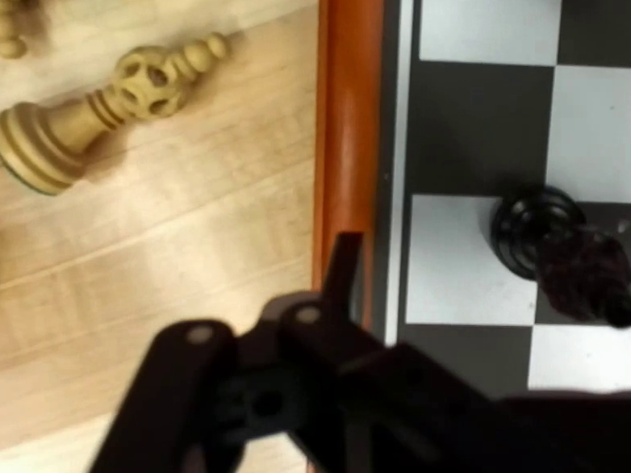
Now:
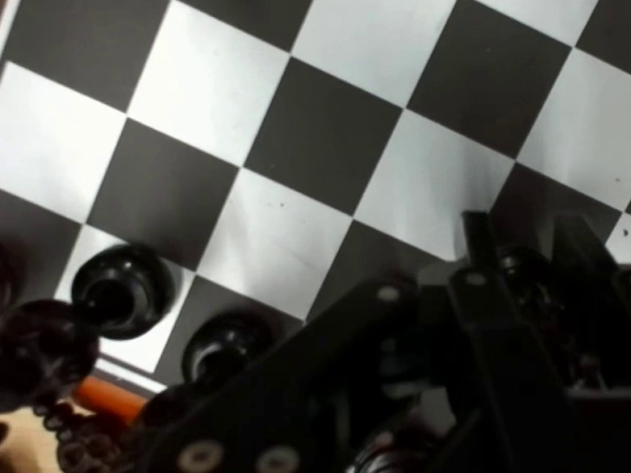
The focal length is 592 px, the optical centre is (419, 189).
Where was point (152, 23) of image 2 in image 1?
[521, 352]
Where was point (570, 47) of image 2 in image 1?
out of view
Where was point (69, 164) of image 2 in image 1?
out of view
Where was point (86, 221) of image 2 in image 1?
out of view
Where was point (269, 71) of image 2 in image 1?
out of view
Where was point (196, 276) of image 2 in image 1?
out of view
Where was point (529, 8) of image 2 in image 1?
out of view
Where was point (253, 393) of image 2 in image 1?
on the gripper
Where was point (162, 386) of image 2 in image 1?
out of view
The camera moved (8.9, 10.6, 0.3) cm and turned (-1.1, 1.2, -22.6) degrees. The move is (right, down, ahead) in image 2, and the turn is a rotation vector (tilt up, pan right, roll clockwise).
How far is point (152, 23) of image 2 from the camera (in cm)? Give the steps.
In image 1: (521, 352)
Lens distortion: small
Corrected for the turn = (521, 352) rotated by (1.1, -1.2, 22.6) degrees = (440, 364)
Disparity in y = 364 - 23 = 341 px
Pixels from centre = 364 - 189 = 175 px
Depth = (focal length * move down - pixels from centre * move ahead) / disparity = (592 * 10.6 - 175 * 0.3) / 341 = (6275.2 - 52.5) / 341 = 6222.7 / 341 = 18.2 cm
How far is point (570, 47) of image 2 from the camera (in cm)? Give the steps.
In image 1: out of view, so can't triangulate
Estimated depth ~ 18.4 cm
